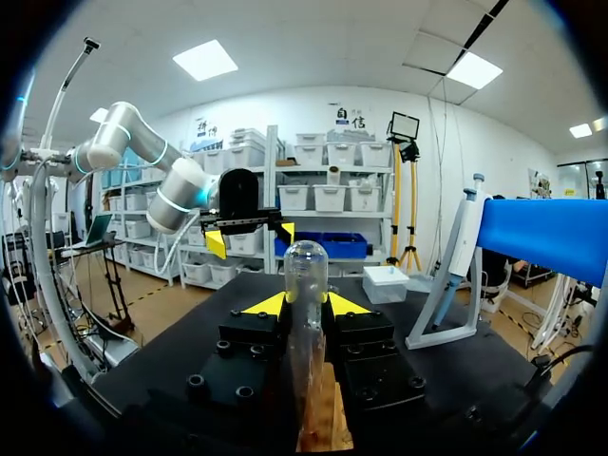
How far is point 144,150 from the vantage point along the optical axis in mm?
458

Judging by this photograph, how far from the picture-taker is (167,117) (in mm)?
2528

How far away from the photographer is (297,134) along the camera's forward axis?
6.181 ft

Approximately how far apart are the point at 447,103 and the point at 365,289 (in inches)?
122.12

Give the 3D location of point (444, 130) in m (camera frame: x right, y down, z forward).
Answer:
(1.871, -1.256, 2.077)

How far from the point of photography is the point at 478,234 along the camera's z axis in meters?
0.202

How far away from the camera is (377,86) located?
2.120 metres

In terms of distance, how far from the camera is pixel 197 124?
8.095ft

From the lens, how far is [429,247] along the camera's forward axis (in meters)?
2.194

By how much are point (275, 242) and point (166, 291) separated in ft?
5.119

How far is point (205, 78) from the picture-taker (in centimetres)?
178.0

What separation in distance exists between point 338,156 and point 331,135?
63.1cm

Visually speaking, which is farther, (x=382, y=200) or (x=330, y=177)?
(x=382, y=200)

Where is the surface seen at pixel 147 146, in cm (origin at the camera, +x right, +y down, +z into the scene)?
(-51.7, -24.3, 45.8)

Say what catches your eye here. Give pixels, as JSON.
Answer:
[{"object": "clear test tube", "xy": [304, 286]}]

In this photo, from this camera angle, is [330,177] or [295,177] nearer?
[330,177]

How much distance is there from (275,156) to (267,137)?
22.0cm
